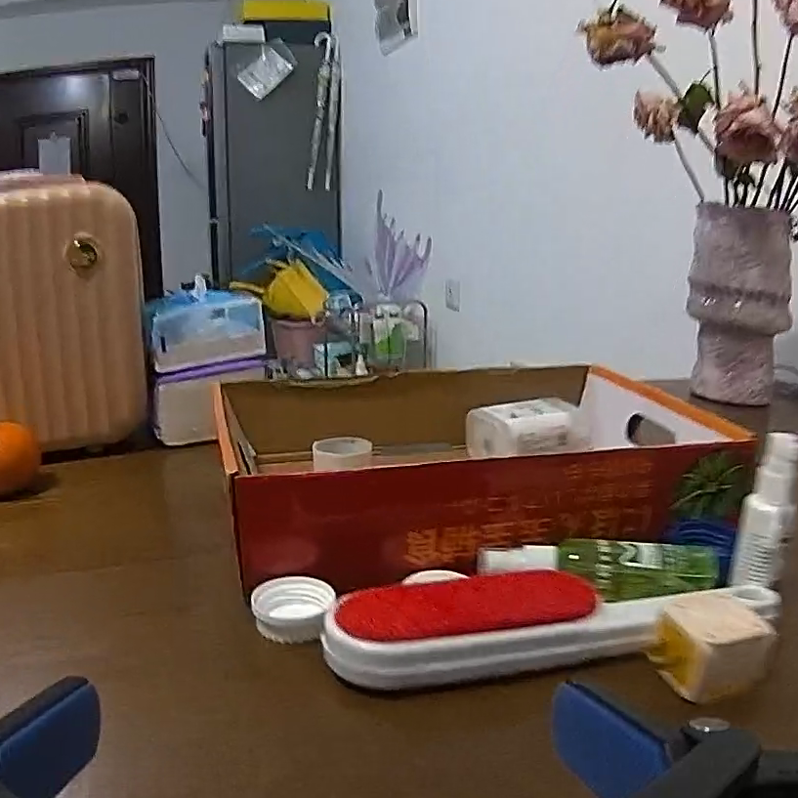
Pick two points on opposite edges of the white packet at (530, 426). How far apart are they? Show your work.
True size ≈ 9.5 cm
Edge pixels: (466, 432), (584, 422)
Apparent size = √((584 - 466)² + (432 - 422)²) = 118 px
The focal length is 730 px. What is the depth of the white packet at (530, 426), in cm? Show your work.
Depth = focal length · true size / apparent size = 730 · 9.5 / 118 = 58.8 cm
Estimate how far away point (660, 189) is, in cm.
112.1
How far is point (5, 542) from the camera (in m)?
0.457
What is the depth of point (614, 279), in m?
1.308
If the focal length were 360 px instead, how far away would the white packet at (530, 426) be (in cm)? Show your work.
Depth = focal length · true size / apparent size = 360 · 9.5 / 118 = 29.0 cm
